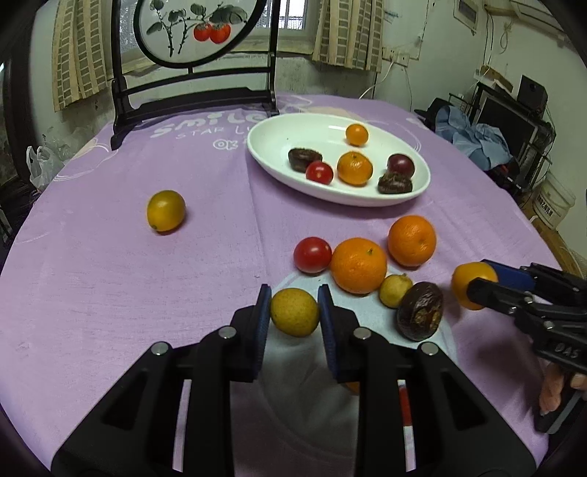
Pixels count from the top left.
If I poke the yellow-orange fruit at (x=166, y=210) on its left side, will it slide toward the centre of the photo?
yes

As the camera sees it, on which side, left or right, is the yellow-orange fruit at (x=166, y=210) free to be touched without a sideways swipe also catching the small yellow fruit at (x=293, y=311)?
left

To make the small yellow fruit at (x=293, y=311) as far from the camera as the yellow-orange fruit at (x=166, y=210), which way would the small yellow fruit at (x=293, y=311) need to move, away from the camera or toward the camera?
away from the camera

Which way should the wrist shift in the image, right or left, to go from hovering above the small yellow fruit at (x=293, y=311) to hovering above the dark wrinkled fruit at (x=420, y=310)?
right

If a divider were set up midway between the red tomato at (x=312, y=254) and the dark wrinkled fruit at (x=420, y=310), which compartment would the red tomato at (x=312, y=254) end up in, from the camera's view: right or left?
left

